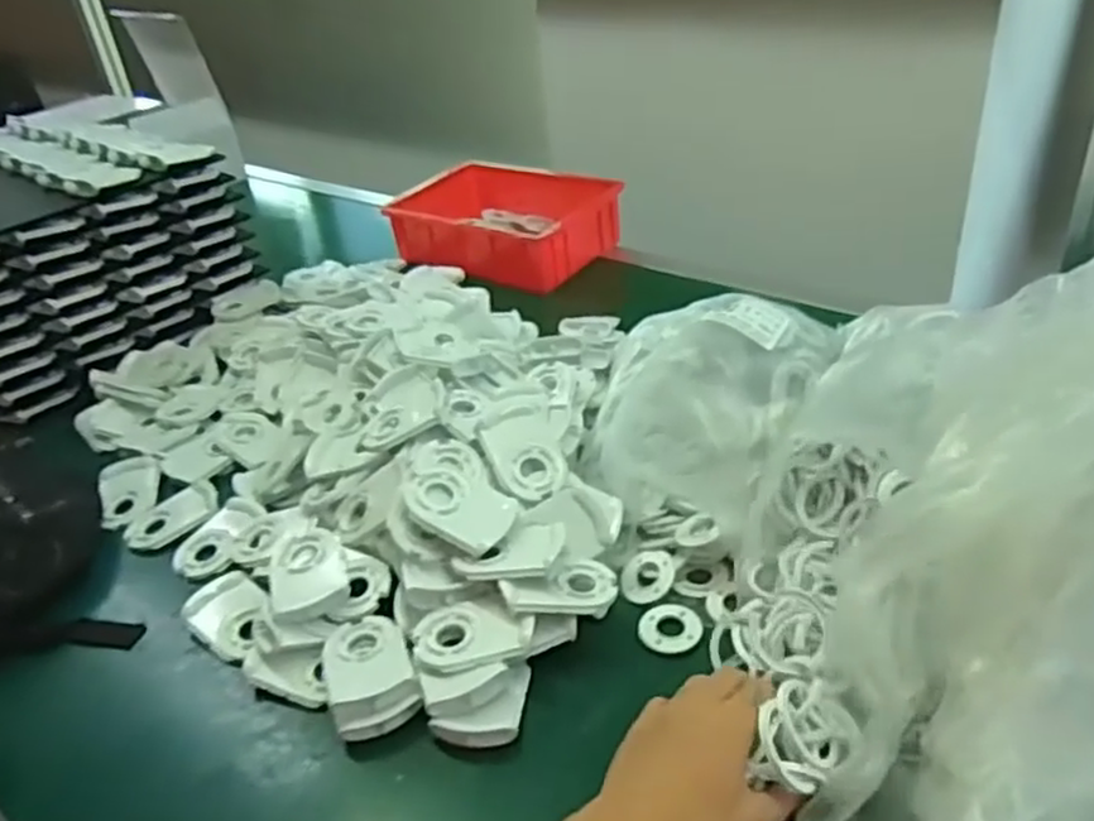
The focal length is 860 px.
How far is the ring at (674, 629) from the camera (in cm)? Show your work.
Endpoints: (636, 629), (704, 629)
Physical size ≈ 4.9 cm
Size in the image = 704 - 636 = 68 px
Distance = focal length * physical size / size in the image = 860 * 4.9 / 68 = 62.0 cm
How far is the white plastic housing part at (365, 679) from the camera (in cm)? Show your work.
Endpoints: (350, 622), (386, 733)
Physical size ≈ 8.2 cm
Size in the image = sqrt((386 - 350)^2 + (733 - 622)^2) = 117 px
Distance = focal length * physical size / size in the image = 860 * 8.2 / 117 = 60.3 cm
